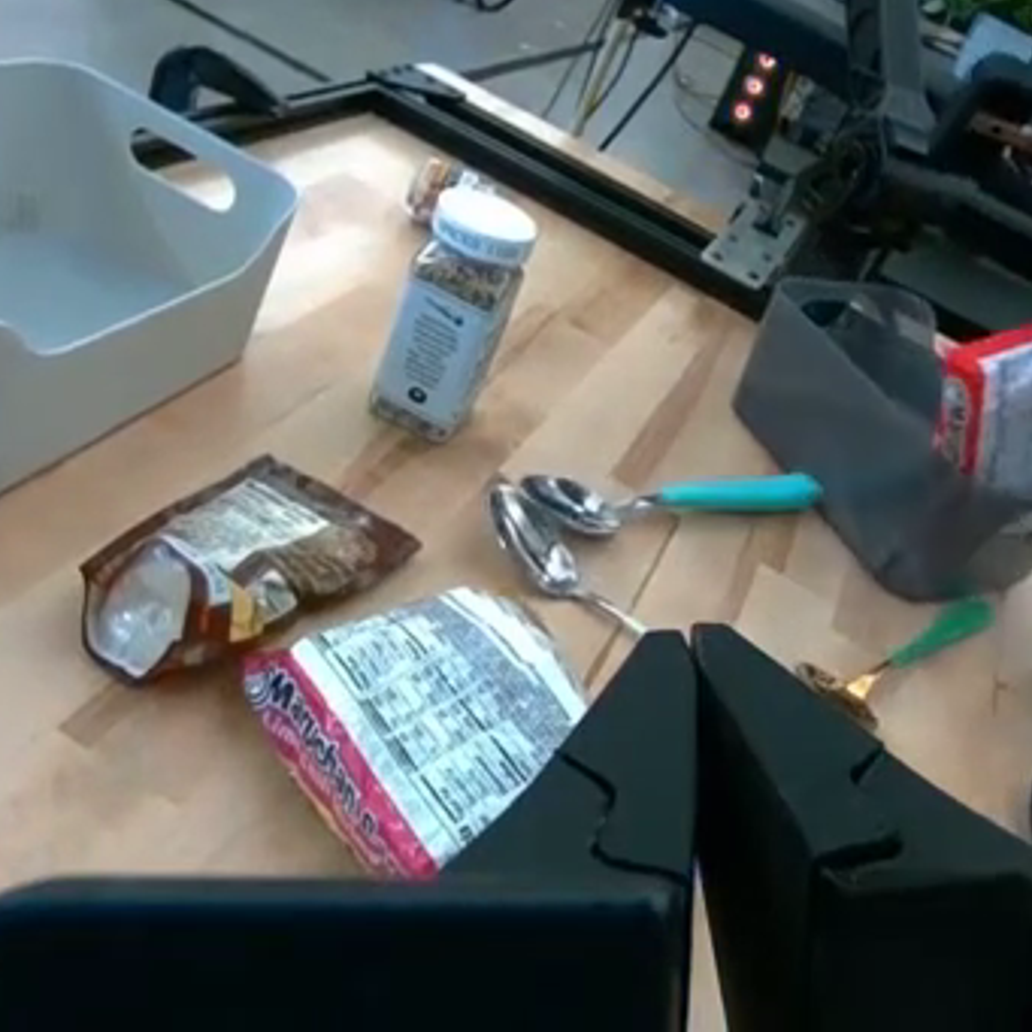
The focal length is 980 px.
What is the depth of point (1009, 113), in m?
0.474
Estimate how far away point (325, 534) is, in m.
0.376
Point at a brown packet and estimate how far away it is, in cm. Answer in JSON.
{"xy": [258, 549], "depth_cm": 35.0}
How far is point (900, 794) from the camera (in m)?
0.068
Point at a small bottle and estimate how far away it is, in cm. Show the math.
Pixel: (467, 270)
Endpoints: (408, 428), (496, 199)
Apparent size = sqrt((496 - 408)^2 + (428 - 199)^2) = 245 px
Real size ≈ 11.2 cm
Depth = focal length * real size / apparent size = 980 * 11.2 / 245 = 44.8 cm
